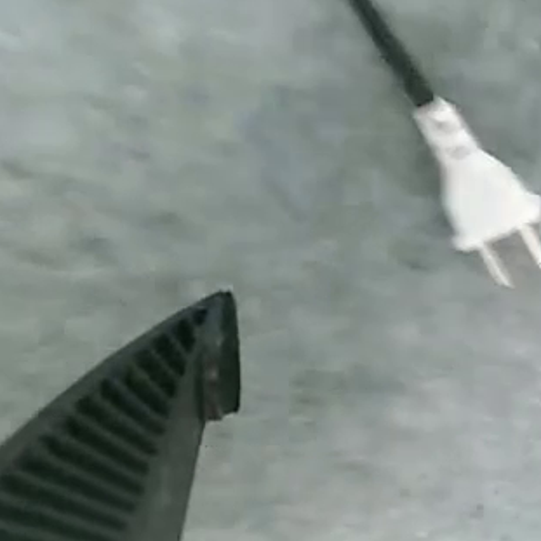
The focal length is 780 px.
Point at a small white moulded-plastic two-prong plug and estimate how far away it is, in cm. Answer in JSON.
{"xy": [491, 207], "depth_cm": 21.5}
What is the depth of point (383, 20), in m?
0.206
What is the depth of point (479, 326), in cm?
22.6
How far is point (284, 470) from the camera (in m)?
0.218
